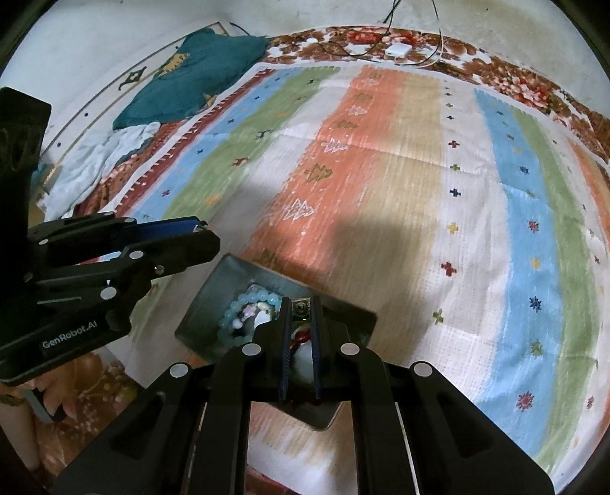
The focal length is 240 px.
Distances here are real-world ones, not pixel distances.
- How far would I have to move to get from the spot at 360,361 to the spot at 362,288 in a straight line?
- Roughly 15.9 centimeters.
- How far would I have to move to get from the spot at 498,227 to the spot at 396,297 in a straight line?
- Roughly 17.1 centimeters.
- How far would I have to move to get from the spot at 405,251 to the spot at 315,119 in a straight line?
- Roughly 30.2 centimeters.
